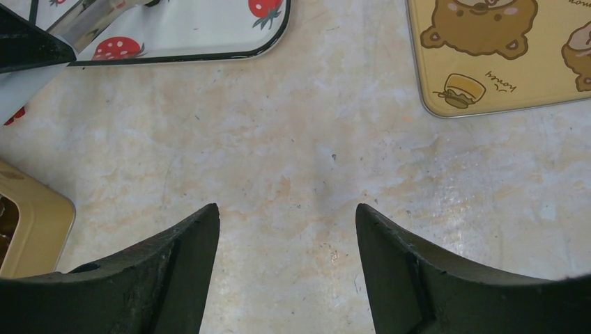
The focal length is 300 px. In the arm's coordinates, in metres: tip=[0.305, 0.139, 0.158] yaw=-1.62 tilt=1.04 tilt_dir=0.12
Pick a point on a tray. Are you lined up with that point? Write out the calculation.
Tray: pixel (503, 49)
Where the gripper would land if lowered straight down: (332, 212)
Gap right in the picture ≈ 0.147 m
Gap up in the picture ≈ 0.133 m
Picture right, in the arm's axes = (cos(yaw), sin(yaw)) = (cos(-1.62), sin(-1.62)) = (-0.049, -0.999)
Picture up, in the arm's axes = (-sin(yaw), cos(yaw)) = (0.999, -0.049)
Move = gap right * picture right + gap up * picture up = 0.147 * (-0.049, -0.999) + 0.133 * (0.999, -0.049) = (0.126, -0.153) m
New position = tip + move = (0.305, 0.139) + (0.126, -0.153) = (0.431, -0.014) m
Distance to move = sqrt(0.126^2 + (-0.153)^2) = 0.198 m
Lined up (within 0.02 m)? 0.198 >= 0.02, so no
